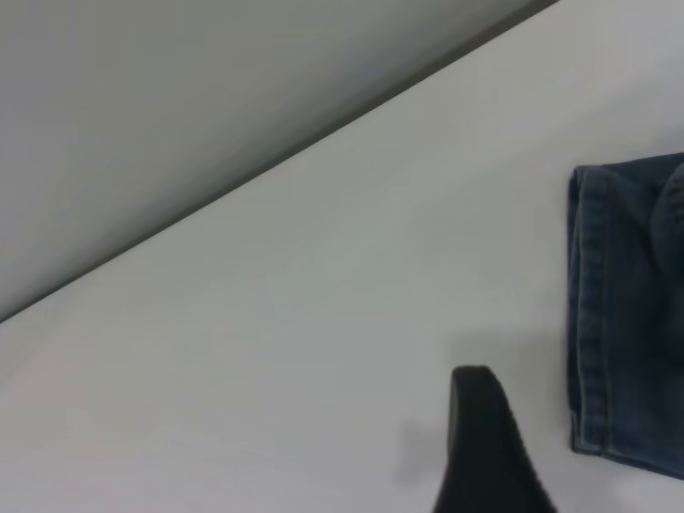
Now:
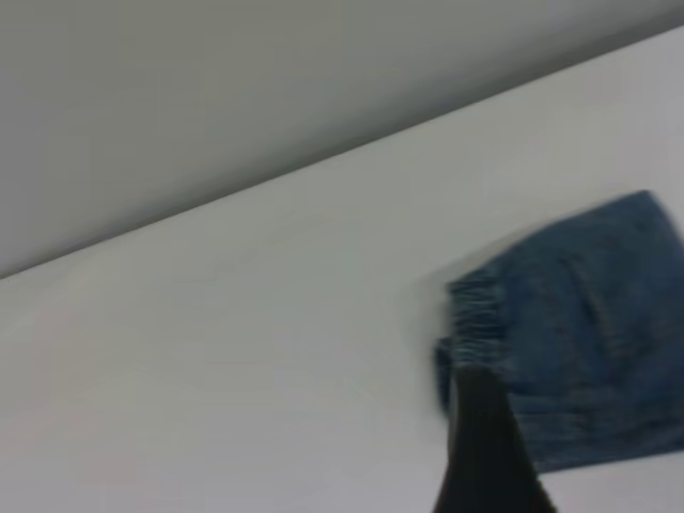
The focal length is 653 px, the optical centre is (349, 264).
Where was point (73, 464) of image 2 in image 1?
out of view
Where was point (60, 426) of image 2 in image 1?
out of view
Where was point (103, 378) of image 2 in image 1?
out of view
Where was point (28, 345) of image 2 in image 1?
out of view
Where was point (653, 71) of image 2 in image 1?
out of view
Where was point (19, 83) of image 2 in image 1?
out of view
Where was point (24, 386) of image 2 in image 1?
out of view
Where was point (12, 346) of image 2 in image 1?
out of view
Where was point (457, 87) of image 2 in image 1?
out of view
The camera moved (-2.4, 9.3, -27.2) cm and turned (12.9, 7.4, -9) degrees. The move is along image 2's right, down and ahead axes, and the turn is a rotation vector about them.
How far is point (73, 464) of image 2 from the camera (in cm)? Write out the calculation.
Match in image 1: out of view, so can't triangulate
Estimated depth ≈ 51.9 cm
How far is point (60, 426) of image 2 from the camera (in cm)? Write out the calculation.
Match in image 1: out of view, so can't triangulate
Estimated depth ≈ 54.2 cm
